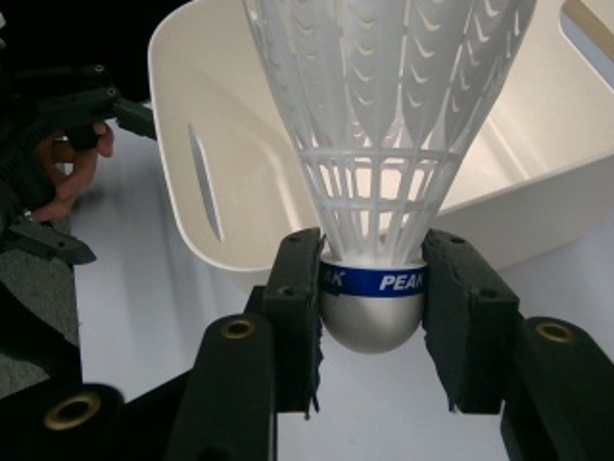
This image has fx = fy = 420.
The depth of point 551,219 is two hundred eighteen millimetres.
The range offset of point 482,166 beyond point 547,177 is one hundred sixty-four millimetres.
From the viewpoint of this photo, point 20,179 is two hundred eighty-four millimetres away.
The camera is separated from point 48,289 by one thousand forty-eight millimetres.
